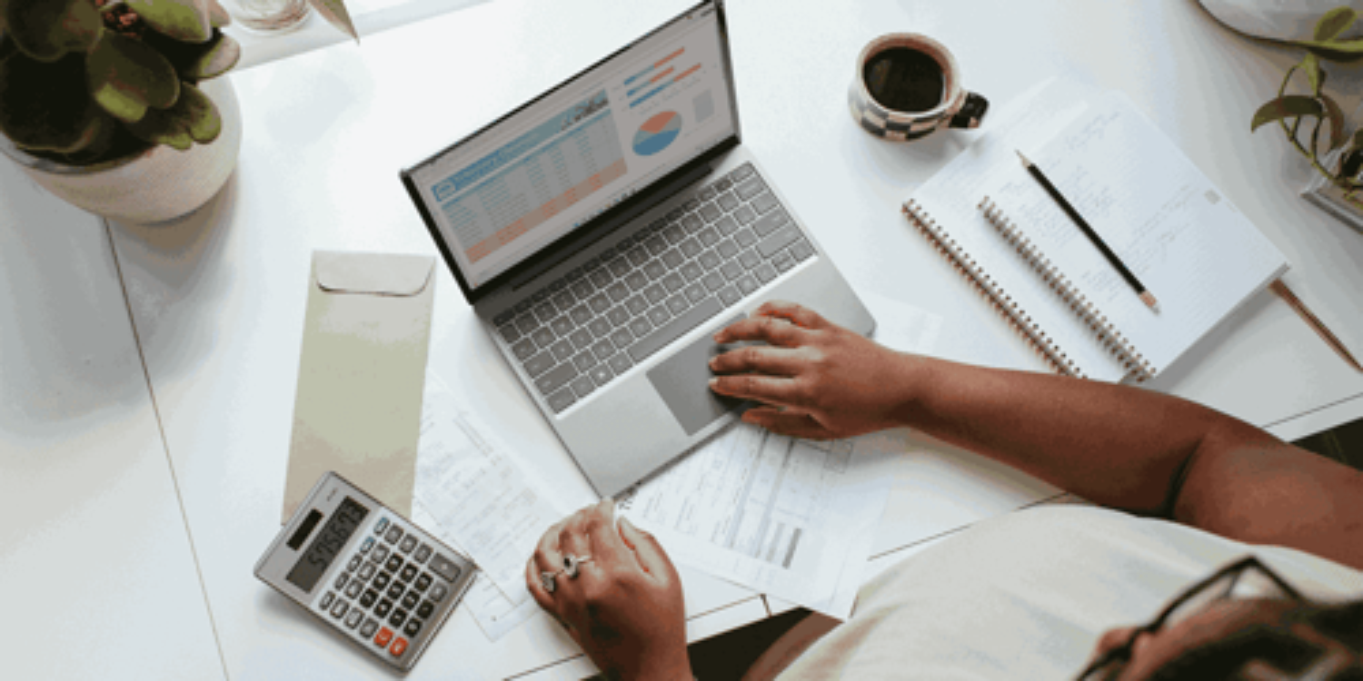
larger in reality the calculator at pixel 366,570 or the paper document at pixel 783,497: paper document
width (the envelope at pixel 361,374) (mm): 112
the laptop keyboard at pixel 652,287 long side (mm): 274
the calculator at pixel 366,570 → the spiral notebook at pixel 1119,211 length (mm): 754
